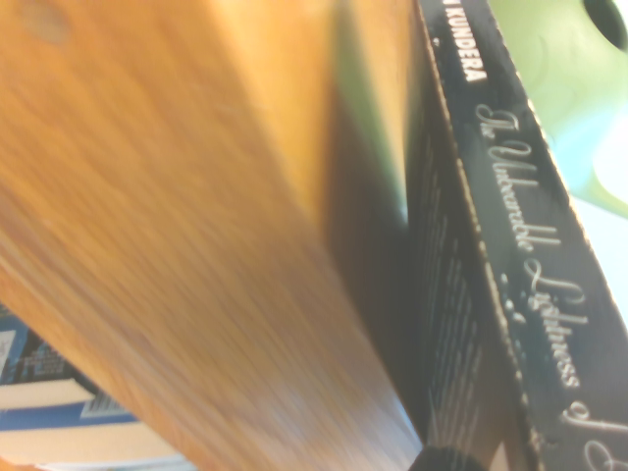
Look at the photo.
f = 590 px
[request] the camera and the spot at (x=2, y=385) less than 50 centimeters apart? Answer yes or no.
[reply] Yes
